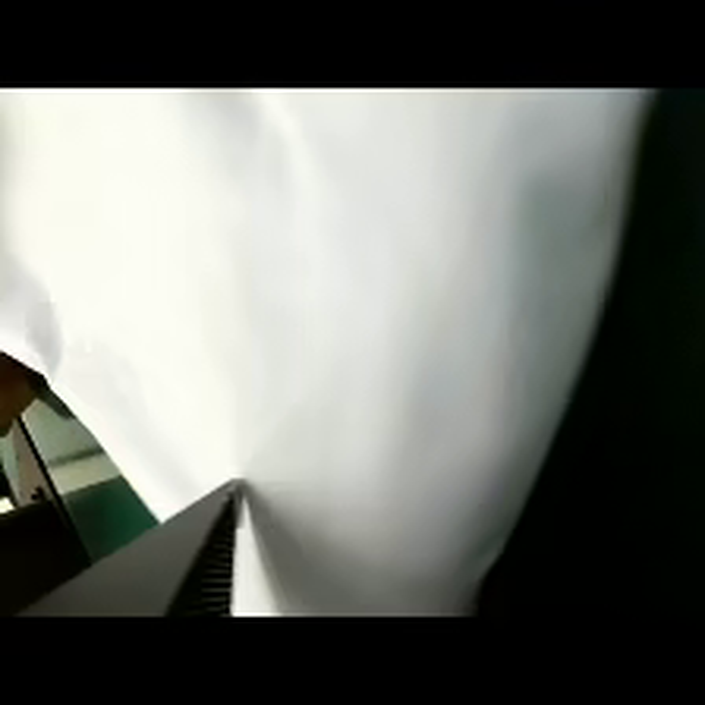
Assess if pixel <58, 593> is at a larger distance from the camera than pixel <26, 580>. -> Nope
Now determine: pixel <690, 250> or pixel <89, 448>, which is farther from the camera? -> pixel <89, 448>
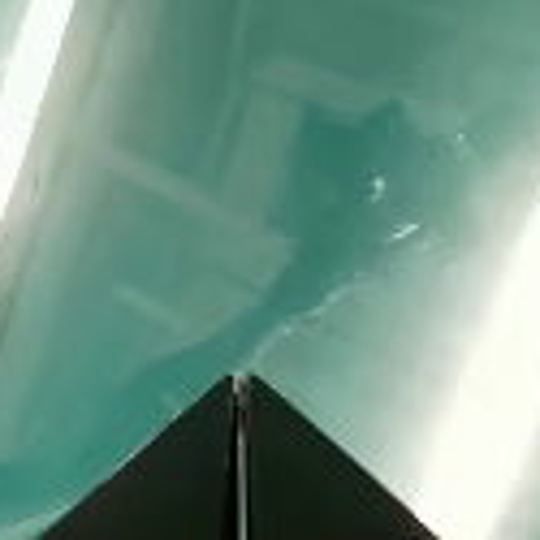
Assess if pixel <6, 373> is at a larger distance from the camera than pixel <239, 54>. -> Yep
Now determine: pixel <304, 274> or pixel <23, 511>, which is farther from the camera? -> pixel <23, 511>
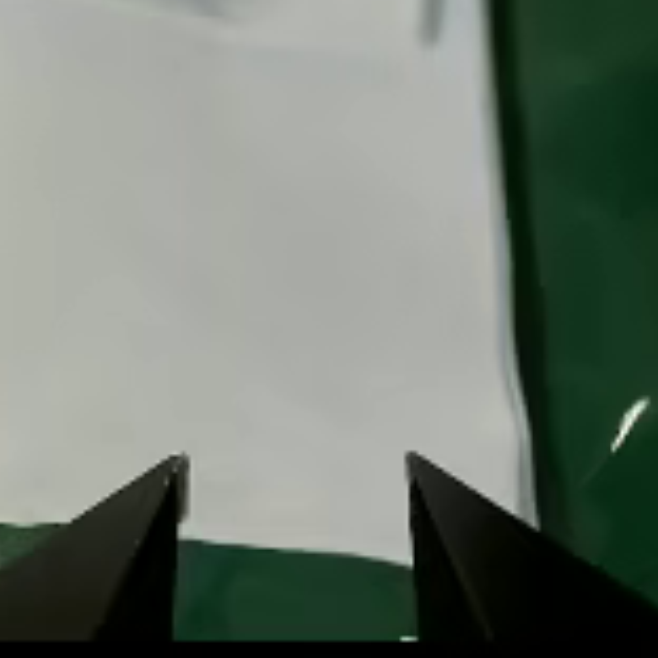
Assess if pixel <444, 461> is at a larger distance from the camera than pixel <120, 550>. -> Yep
